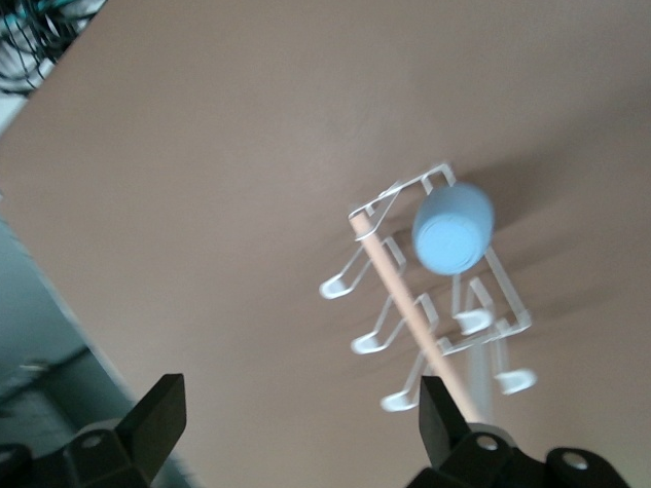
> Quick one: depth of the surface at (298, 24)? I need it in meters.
The camera is 0.461 m from the surface at (298, 24).
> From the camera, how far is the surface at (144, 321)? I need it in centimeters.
I'd estimate 71.4 cm.
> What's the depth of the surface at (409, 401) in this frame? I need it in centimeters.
41.1 cm or so.
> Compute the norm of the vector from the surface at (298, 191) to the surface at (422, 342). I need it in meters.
My estimate is 0.268 m.
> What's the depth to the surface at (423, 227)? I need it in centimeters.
33.2 cm.
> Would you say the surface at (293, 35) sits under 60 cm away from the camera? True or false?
true
